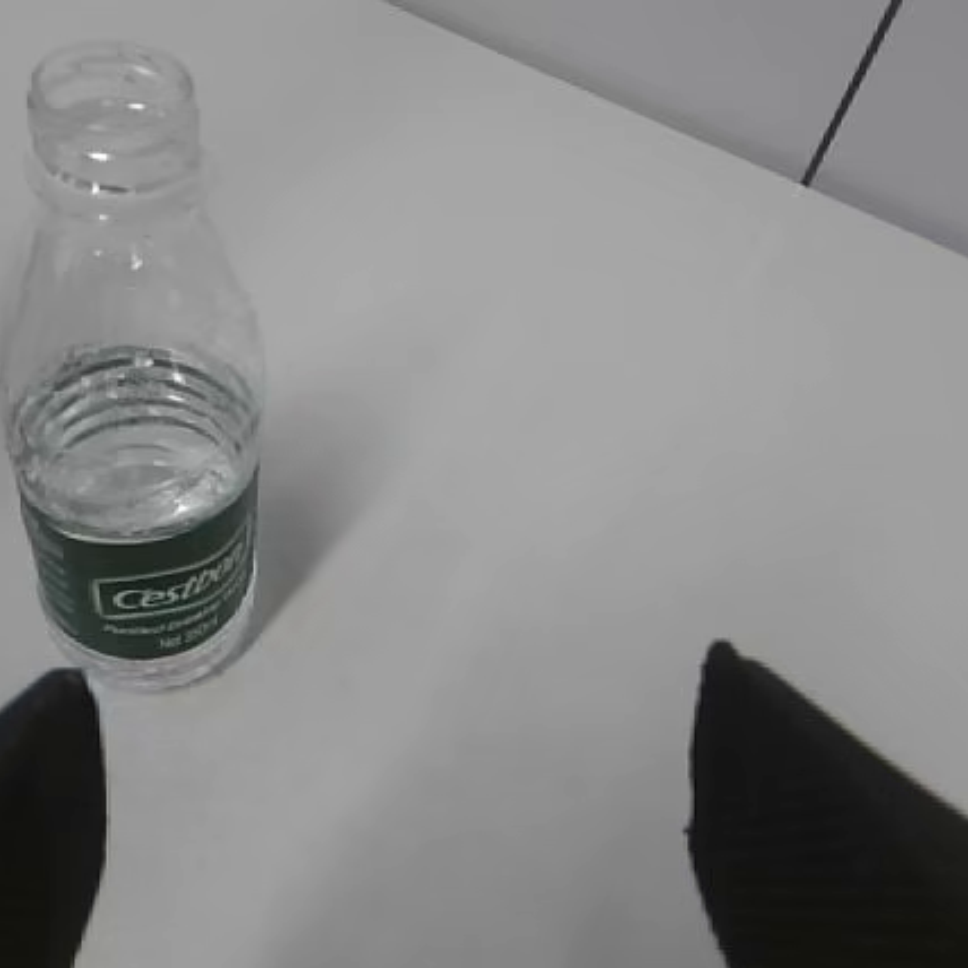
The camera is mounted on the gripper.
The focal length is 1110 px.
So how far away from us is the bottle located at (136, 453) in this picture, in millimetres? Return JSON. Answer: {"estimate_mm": 237}
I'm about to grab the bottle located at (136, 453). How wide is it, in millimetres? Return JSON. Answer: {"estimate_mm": 54}
